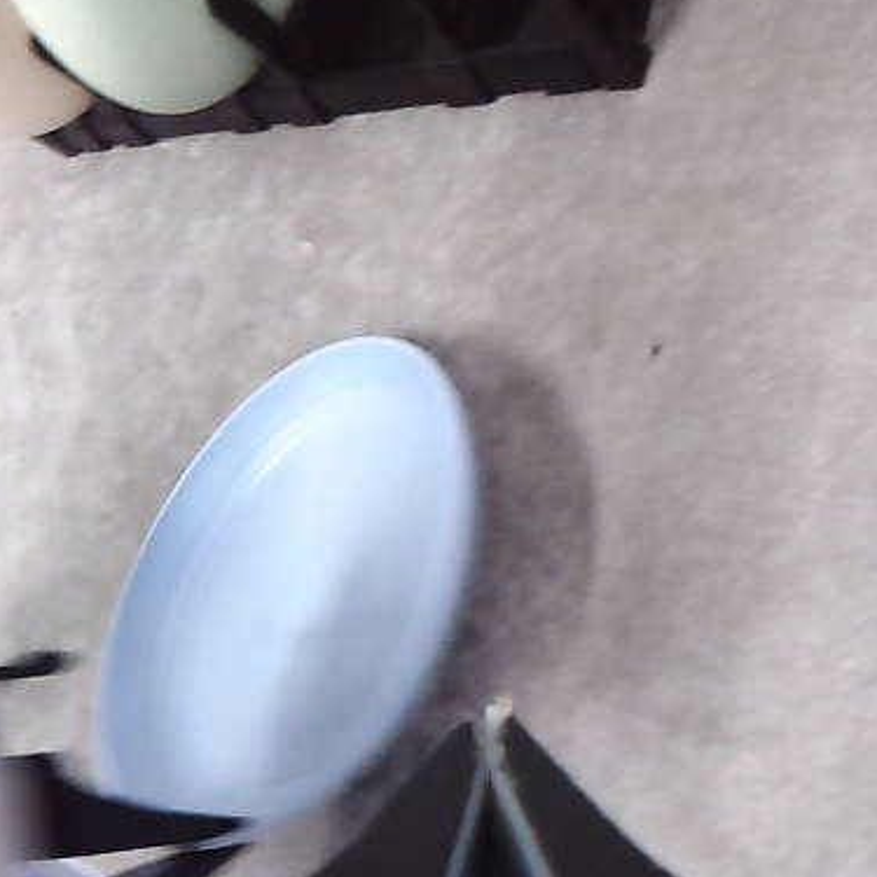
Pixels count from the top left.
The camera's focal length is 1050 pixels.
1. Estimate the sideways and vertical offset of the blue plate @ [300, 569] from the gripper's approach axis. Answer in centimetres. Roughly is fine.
left: 8, down: 10
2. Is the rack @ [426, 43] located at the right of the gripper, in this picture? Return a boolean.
false
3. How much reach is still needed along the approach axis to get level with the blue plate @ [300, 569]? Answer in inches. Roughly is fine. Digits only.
11
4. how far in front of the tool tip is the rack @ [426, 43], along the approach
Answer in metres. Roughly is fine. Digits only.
0.34
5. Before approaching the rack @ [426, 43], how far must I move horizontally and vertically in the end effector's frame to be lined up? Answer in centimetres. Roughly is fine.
left: 3, up: 10
